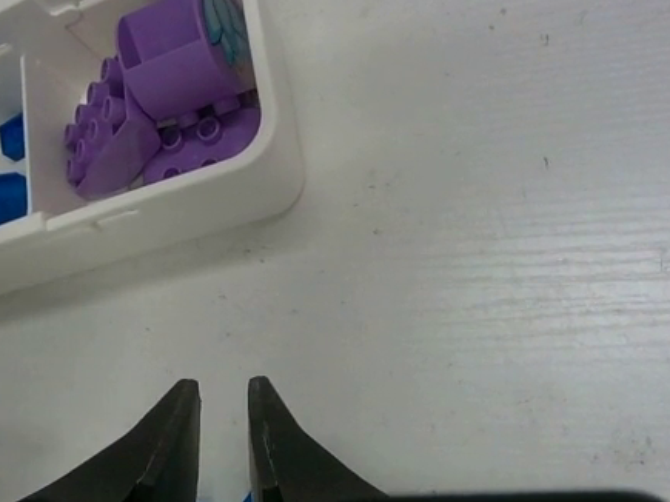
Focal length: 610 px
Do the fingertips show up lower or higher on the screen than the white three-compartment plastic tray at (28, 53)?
The fingertips are lower in the frame.
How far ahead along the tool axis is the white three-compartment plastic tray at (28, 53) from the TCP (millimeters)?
160 millimeters.
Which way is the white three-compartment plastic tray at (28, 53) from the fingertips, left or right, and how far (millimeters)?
83 millimeters to the left, approximately.
